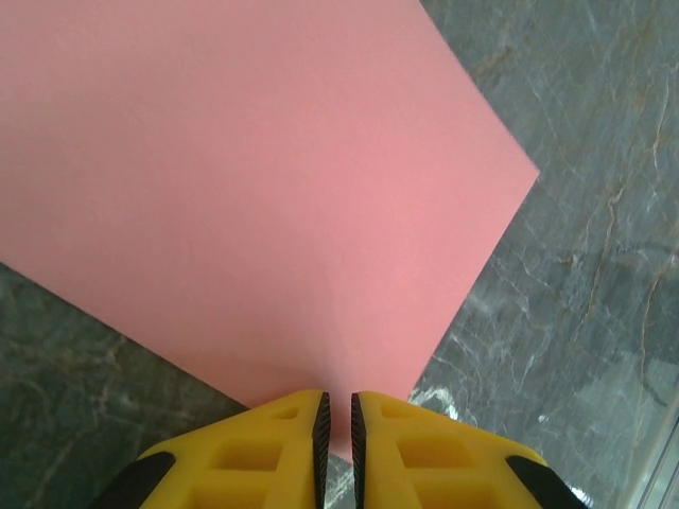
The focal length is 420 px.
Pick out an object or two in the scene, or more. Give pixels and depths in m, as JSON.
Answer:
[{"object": "flat sheet", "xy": [265, 180], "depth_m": 0.082}]

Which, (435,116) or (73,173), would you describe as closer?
(73,173)

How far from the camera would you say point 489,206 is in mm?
124

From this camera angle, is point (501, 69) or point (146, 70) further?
point (501, 69)

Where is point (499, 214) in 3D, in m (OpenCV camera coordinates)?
(0.050, -0.012, 0.127)

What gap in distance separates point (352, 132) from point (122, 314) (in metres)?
0.059

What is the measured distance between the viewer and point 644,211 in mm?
190

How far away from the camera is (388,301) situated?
0.341ft

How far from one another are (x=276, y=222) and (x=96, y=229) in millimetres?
32

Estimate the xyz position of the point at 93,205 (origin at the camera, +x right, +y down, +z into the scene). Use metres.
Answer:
(-0.038, -0.008, 0.066)

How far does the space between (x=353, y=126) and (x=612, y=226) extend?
0.139m

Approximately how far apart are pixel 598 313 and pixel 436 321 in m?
0.101

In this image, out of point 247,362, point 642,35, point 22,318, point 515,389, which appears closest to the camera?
point 22,318

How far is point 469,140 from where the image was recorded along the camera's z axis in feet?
0.380

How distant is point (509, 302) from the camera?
0.441ft

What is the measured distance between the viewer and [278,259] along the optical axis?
85 mm

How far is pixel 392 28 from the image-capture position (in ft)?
0.316

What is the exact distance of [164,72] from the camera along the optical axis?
70 mm
